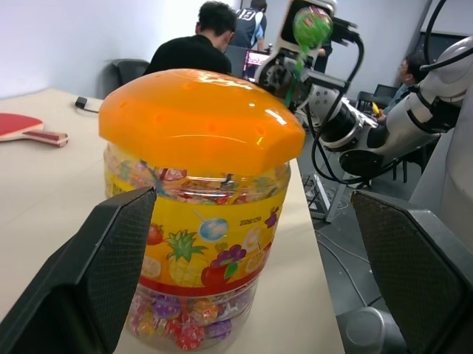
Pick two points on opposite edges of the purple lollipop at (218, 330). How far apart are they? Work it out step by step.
Physical span ≈ 2.1 cm
Opposite edges: (206, 334), (231, 327)
Apparent span = √((231 - 206)² + (334 - 327)²) = 26 px
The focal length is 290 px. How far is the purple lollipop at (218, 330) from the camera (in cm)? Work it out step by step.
Depth = focal length × physical span / apparent span = 290 × 2.1 / 26 = 23.4 cm
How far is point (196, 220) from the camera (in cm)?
16.2
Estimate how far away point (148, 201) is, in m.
0.095
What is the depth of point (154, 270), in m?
0.182
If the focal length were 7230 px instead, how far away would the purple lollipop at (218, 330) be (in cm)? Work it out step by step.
Depth = focal length × physical span / apparent span = 7230 × 2.1 / 26 = 584.0 cm
